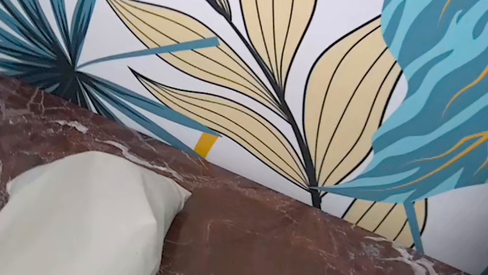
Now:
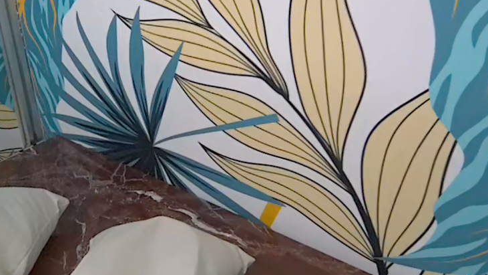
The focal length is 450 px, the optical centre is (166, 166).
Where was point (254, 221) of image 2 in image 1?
[188, 152]
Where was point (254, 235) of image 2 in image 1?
[189, 167]
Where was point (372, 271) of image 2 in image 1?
[306, 201]
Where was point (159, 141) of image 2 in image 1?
[82, 65]
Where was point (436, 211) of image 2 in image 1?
[374, 142]
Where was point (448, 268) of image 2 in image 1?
[380, 196]
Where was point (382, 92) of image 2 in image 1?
[331, 17]
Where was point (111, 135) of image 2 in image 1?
[24, 56]
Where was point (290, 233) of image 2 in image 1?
[226, 164]
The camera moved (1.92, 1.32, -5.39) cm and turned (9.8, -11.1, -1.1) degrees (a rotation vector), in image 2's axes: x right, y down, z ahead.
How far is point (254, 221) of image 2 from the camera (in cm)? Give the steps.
Same point in image 1: (188, 152)
Lens distortion: small
Without the rotation = (188, 152) rotated by (-9.8, 11.1, 1.1) degrees = (278, 232)
Parallax in x = 278 − 254 = 24 px
Pixels from centre = 278 − 166 = 112 px
Depth = (focal length × move right − pixels from centre × move ahead) ÷ parallax = (450 × 1.92 − 112 × (-5.39)) ÷ 24 = (864 − (-603.68)) ÷ 24 = 1467.68 ÷ 24 = 61.2 cm
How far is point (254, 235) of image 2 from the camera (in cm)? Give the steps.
Same point in image 1: (189, 167)
Lens distortion: small
Without the rotation = (189, 167) rotated by (-9.8, 11.1, 1.1) degrees = (279, 248)
Parallax in x = 279 − 254 = 25 px
Pixels from centre = 279 − 166 = 113 px
Depth = (focal length × move right − pixels from centre × move ahead) ÷ parallax = (450 × 1.92 − 113 × (-5.39)) ÷ 25 = (864 − (-609.07)) ÷ 25 = 1473.07 ÷ 25 = 58.9 cm
